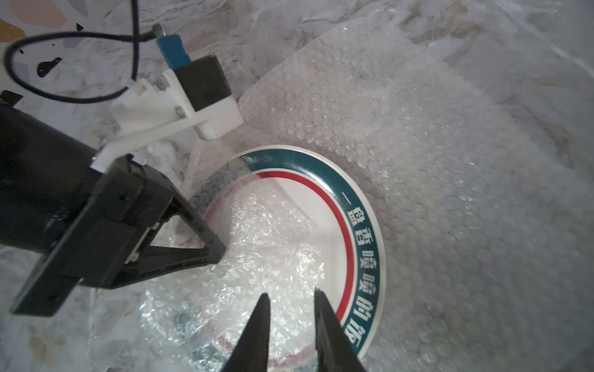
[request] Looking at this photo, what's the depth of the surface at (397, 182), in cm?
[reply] 17.9
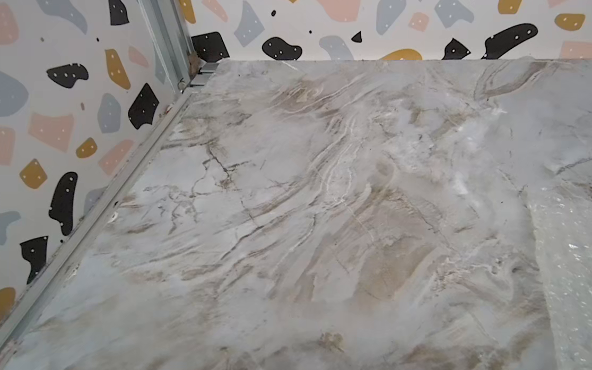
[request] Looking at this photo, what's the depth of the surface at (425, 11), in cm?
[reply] 39.3
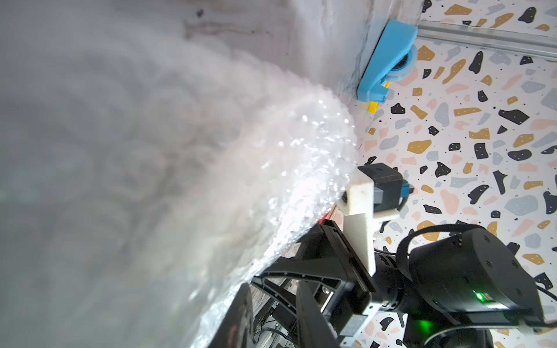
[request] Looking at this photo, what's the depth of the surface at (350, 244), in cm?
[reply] 19.2
